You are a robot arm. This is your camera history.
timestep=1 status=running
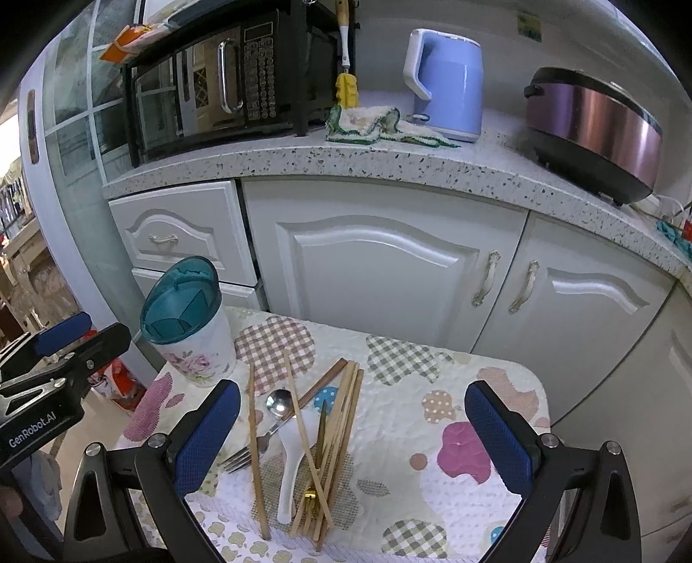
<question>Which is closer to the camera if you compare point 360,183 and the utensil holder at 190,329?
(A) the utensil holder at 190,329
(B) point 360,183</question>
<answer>A</answer>
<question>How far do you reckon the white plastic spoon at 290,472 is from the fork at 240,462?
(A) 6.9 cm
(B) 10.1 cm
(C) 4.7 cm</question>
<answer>A</answer>
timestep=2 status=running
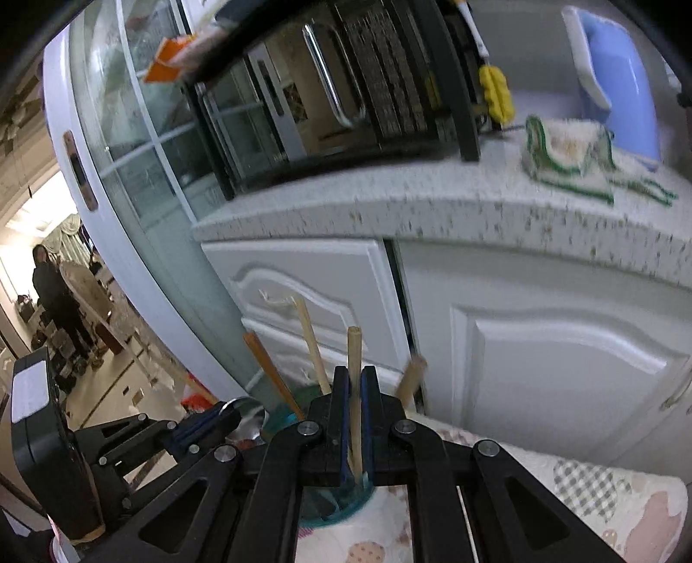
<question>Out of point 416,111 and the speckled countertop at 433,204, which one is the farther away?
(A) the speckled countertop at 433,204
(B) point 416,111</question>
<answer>B</answer>
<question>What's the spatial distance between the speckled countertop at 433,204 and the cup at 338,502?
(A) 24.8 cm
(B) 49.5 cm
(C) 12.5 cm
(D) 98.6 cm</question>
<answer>A</answer>
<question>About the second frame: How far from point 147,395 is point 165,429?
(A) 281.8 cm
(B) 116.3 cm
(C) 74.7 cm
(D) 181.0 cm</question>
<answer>D</answer>
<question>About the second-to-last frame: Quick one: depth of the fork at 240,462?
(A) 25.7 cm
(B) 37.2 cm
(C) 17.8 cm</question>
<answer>A</answer>
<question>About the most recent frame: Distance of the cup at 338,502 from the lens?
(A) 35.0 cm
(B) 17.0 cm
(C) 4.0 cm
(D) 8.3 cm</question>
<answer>B</answer>
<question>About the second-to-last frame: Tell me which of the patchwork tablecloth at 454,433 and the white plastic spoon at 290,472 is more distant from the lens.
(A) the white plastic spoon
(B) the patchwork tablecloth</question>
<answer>B</answer>
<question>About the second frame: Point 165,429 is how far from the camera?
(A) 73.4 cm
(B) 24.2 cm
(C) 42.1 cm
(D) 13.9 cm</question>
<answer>D</answer>
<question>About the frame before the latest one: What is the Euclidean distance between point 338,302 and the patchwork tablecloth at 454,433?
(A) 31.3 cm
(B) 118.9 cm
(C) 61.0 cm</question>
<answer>A</answer>
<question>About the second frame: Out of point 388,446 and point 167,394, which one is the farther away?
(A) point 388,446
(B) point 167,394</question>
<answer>B</answer>
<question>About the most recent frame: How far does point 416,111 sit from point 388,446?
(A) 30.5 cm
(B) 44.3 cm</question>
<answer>A</answer>
